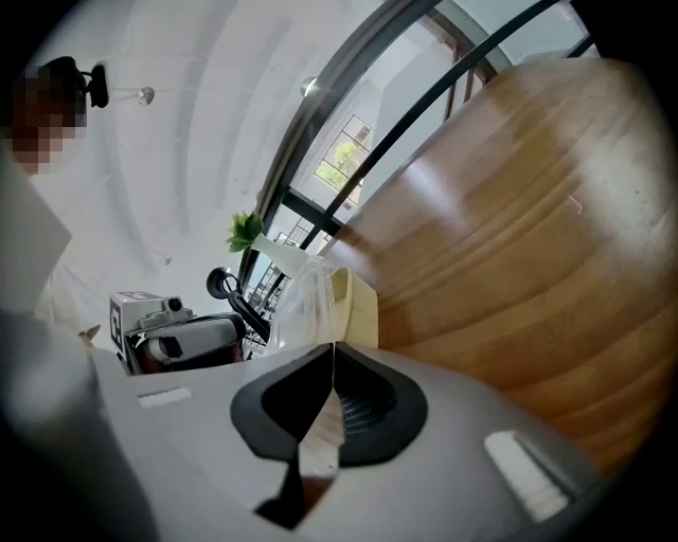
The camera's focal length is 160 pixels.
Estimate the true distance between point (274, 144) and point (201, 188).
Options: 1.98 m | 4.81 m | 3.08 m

3.08 m

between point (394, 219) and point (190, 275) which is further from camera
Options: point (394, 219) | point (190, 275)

point (190, 275)

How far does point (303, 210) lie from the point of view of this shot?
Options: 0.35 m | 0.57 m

0.57 m

